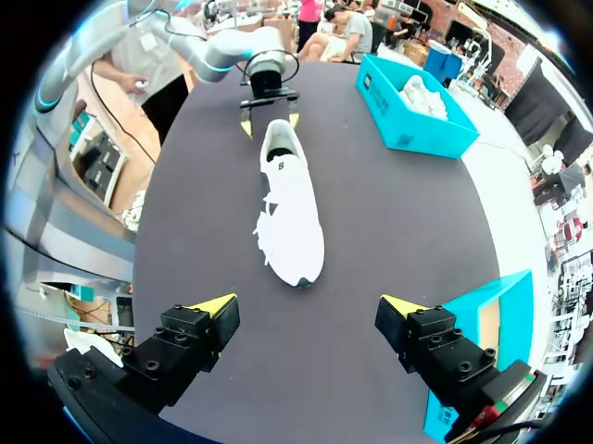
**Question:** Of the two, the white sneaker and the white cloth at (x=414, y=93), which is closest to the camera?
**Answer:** white sneaker

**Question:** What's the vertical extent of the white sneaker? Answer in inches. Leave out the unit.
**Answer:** 4.0

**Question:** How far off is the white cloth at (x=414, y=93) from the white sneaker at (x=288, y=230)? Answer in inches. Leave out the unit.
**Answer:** 24.8

